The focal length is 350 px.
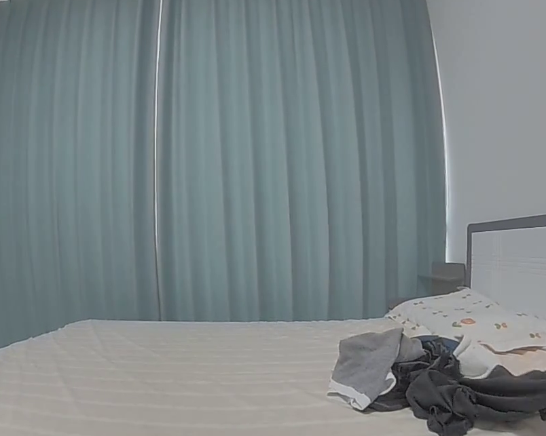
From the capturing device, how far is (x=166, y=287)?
199.7cm

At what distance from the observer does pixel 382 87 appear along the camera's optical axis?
6.824 feet

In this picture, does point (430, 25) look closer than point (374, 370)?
No

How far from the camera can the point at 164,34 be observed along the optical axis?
213.6 cm

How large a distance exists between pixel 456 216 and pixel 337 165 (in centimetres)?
72.8

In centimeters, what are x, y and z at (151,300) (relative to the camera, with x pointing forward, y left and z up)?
(198.5, 72.8, -47.9)

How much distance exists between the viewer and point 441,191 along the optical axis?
2.02 meters

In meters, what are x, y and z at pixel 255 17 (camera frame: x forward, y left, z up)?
(2.133, 0.101, 1.270)

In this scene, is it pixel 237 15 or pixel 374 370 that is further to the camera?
pixel 237 15

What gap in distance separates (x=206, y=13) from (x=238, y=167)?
41.63 inches

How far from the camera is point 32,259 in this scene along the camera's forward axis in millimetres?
2037

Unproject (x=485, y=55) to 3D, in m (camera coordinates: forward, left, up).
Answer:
(1.505, -0.998, 0.802)

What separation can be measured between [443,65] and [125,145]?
1956 mm

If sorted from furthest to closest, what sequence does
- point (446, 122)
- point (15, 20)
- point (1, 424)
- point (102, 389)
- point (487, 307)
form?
1. point (15, 20)
2. point (446, 122)
3. point (487, 307)
4. point (102, 389)
5. point (1, 424)

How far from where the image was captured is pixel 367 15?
2120mm

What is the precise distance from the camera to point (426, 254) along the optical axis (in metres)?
2.00

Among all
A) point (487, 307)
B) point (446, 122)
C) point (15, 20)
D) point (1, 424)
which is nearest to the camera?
point (1, 424)

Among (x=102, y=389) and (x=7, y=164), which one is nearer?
(x=102, y=389)

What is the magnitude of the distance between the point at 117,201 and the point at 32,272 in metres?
0.78

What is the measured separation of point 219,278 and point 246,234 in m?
0.30

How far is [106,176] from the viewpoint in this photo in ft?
6.79

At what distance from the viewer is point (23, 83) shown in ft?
7.06

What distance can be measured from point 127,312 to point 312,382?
1.53 meters
